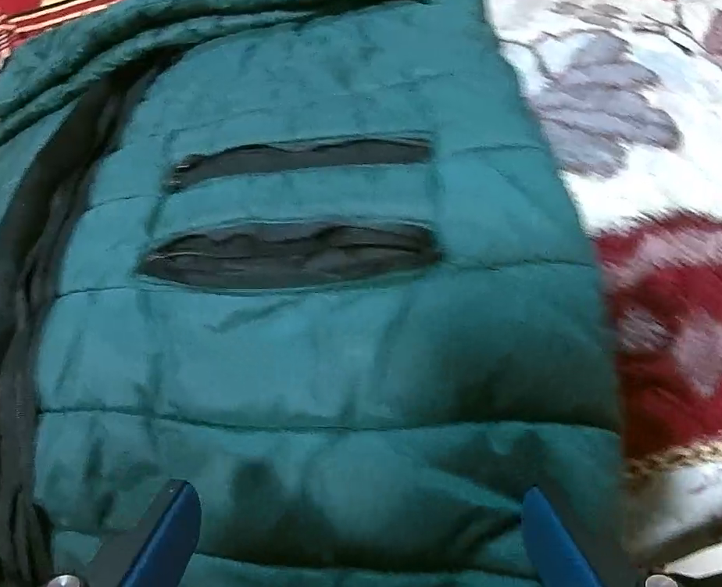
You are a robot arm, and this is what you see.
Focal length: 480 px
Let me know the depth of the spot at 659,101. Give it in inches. Roughly 8.1 in.
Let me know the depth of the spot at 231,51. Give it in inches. Roughly 10.5 in.
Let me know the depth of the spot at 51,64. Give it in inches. Roughly 11.8 in.
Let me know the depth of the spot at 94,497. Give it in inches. Roughly 5.8 in.
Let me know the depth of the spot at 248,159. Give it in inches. Roughly 7.5 in.
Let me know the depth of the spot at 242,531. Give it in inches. Roughly 5.2 in.
